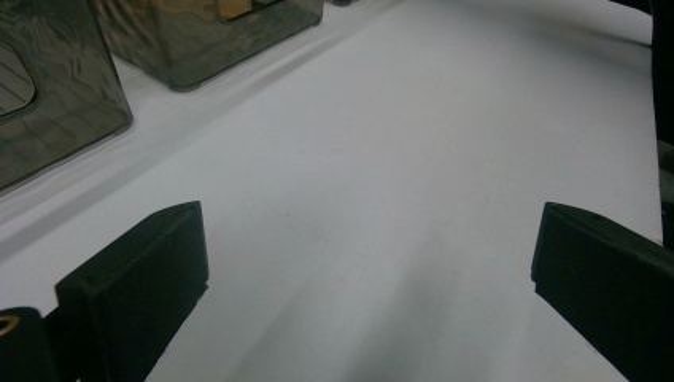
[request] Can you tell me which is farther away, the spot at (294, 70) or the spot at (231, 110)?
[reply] The spot at (294, 70)
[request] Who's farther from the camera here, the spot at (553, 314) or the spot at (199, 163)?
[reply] The spot at (199, 163)
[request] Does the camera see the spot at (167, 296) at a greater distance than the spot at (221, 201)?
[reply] No
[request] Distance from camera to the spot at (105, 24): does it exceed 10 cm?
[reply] Yes
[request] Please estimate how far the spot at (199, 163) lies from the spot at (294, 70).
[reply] 10.3 cm
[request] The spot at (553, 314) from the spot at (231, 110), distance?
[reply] 19.2 cm
